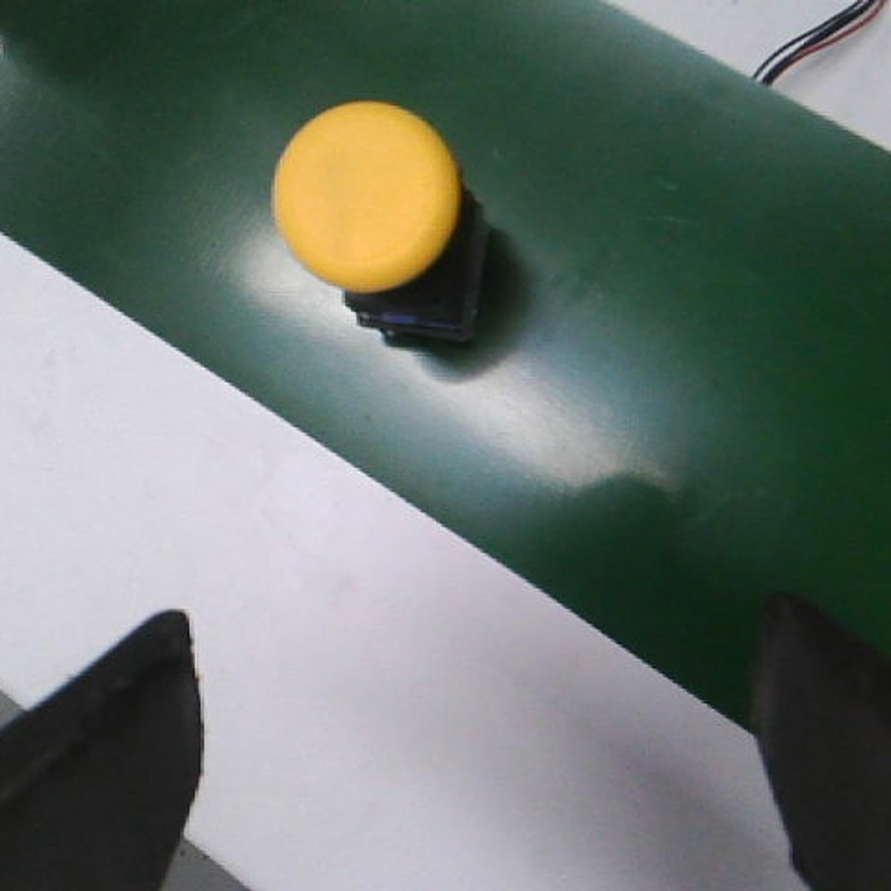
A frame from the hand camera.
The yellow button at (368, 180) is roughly 0.037 metres across.
